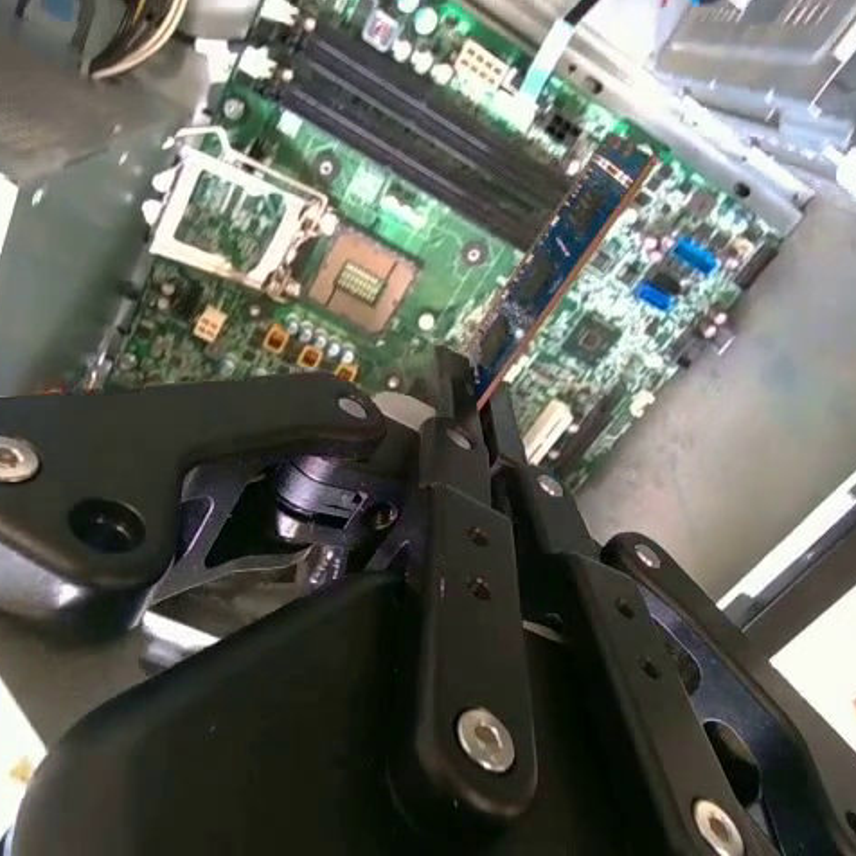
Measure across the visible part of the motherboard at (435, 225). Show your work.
Real size ≈ 25.9 cm
Edge pixels: (171, 170), (741, 290)
Size in the image = √((741 − 171)² + (290 − 170)²) = 582 px
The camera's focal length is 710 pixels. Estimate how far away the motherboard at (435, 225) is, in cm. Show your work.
Distance from the camera = focal length × real size / size in the image = 710 × 25.9 / 582 = 31.6 cm
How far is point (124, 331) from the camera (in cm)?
34.5
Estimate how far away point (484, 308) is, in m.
0.34
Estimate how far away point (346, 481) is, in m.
0.11
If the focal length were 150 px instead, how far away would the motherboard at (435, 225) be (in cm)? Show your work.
Distance from the camera = focal length × real size / size in the image = 150 × 25.9 / 582 = 6.7 cm
